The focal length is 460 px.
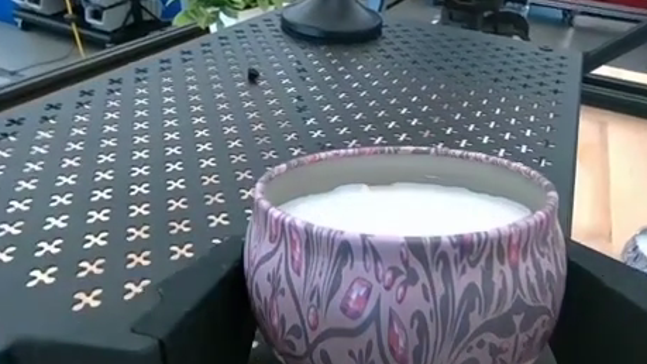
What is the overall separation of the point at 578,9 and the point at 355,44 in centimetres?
458.6

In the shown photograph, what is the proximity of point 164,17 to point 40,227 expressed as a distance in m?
3.611

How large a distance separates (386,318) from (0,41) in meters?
3.793

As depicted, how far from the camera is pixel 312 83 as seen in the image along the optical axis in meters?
0.234

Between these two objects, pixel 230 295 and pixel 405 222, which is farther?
pixel 405 222

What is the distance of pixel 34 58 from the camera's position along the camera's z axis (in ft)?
9.531

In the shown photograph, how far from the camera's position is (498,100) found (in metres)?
0.225

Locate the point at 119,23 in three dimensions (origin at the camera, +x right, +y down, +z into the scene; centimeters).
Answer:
(-130.9, -102.2, 300.7)

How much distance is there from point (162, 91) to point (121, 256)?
109 mm

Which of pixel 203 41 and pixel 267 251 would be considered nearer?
pixel 267 251

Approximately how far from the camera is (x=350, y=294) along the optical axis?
0.078m

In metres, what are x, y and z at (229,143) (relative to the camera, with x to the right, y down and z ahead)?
(-0.037, -0.015, 0.184)

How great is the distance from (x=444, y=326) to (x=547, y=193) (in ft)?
0.126

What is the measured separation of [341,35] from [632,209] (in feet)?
1.003

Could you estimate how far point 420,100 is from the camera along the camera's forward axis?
223mm

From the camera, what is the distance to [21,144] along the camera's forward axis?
6.97 inches

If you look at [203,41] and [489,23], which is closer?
[203,41]

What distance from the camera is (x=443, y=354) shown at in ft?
0.254

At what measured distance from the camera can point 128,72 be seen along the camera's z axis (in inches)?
9.20

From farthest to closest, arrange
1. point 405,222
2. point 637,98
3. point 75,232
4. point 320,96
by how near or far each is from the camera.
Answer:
point 637,98, point 320,96, point 75,232, point 405,222

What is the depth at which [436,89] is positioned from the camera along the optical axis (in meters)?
0.235

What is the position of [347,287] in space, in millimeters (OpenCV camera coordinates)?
(4, 18, 78)

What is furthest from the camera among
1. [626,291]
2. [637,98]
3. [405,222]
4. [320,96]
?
[637,98]
